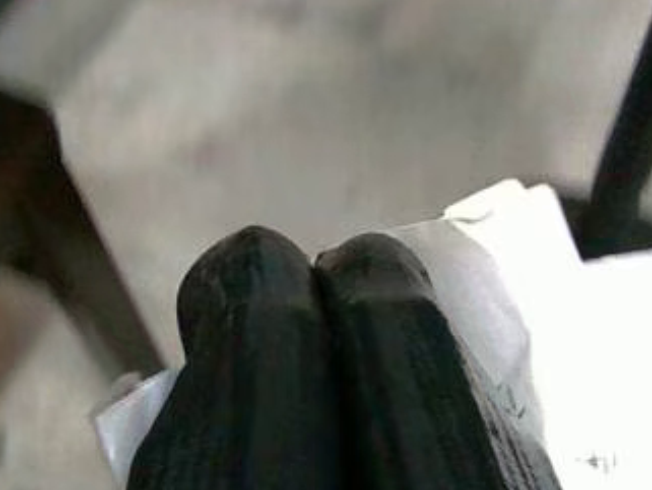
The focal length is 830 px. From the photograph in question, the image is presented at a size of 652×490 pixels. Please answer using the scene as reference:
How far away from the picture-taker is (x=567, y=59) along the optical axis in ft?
3.16

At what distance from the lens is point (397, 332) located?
0.233 feet

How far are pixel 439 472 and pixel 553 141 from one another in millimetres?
885

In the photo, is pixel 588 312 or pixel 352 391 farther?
pixel 588 312

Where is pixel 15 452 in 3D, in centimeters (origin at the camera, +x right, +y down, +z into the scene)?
(-30.0, 20.0, 76.7)

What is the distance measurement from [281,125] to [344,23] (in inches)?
6.73

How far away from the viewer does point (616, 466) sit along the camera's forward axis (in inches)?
3.99

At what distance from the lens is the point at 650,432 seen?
10.6 cm

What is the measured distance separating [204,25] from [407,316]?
100.1cm

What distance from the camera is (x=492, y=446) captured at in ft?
0.21

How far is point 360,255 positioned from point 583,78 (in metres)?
0.92

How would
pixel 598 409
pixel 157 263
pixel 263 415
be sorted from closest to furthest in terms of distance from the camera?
pixel 263 415 < pixel 598 409 < pixel 157 263

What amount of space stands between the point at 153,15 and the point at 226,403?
1.04 m

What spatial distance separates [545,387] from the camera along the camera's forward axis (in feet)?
0.34

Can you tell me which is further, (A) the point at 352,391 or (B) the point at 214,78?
(B) the point at 214,78

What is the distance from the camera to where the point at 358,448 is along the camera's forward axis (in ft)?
0.21

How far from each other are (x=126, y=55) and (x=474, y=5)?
0.43 metres

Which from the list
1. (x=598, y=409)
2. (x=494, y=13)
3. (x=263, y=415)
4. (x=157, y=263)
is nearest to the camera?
(x=263, y=415)

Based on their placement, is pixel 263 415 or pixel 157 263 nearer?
pixel 263 415

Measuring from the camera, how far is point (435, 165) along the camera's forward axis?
0.90 meters

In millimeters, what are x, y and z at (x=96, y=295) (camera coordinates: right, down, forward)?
(-158, 36, 552)

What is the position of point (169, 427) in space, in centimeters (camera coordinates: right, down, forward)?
(-1.3, 1.5, 6.5)

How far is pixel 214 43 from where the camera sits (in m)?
1.00
